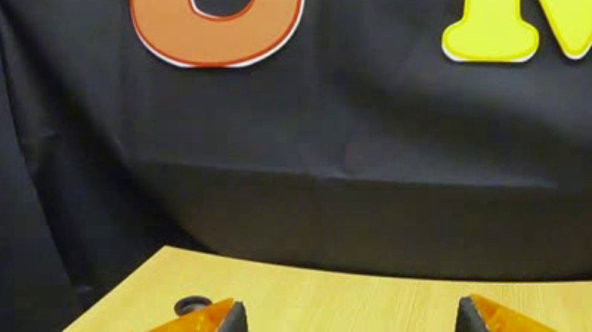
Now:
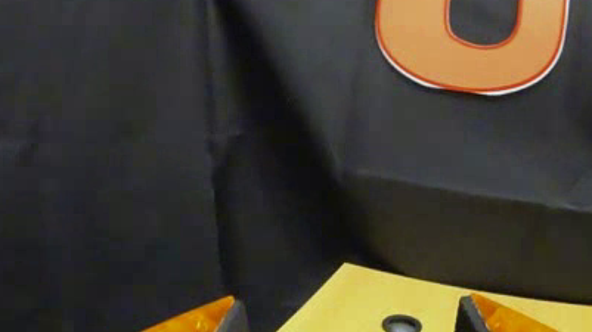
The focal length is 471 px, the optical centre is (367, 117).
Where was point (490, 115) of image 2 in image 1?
[248, 87]
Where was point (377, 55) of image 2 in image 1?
[136, 42]
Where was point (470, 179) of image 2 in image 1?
[235, 156]
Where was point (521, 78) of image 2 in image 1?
[267, 44]
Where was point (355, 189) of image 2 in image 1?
[145, 175]
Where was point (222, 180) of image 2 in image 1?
[45, 181]
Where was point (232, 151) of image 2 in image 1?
[46, 153]
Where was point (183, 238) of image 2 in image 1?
[25, 239]
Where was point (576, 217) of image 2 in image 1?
[351, 186]
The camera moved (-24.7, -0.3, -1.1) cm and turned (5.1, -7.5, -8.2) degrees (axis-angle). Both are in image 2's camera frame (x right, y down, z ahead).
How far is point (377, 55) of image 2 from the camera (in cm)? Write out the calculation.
Match in image 1: (136, 42)
Lens distortion: too large to triangulate
Depth ≈ 67.8 cm
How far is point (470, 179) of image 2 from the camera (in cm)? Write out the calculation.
Match in image 1: (235, 156)
Lens distortion: too large to triangulate
Depth ≈ 63.3 cm
